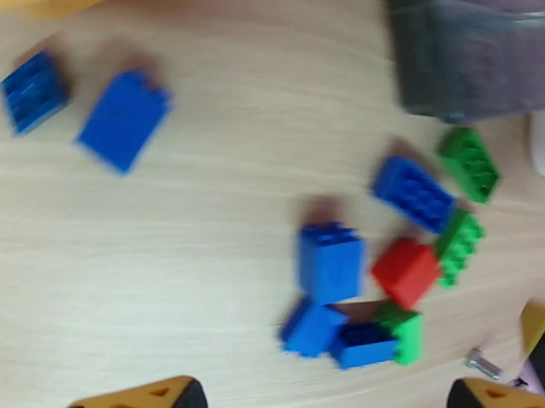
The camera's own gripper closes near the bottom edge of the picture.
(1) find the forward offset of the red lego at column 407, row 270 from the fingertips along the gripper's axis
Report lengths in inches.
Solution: about 5.6 in
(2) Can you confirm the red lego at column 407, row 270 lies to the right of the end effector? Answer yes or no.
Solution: yes
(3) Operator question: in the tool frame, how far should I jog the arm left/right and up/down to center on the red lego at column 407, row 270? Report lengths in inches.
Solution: 2.2 in to the right / 2.2 in down
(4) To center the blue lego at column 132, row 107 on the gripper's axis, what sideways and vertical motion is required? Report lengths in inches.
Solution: 3.4 in to the left / 2.7 in up
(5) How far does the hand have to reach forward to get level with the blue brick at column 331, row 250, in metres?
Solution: about 0.118 m
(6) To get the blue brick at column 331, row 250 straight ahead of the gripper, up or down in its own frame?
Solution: down
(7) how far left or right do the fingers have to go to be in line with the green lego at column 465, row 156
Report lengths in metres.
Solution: 0.108 m to the right
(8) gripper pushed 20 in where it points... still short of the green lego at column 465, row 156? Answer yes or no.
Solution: no
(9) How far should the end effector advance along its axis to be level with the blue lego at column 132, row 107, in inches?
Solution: about 3.4 in
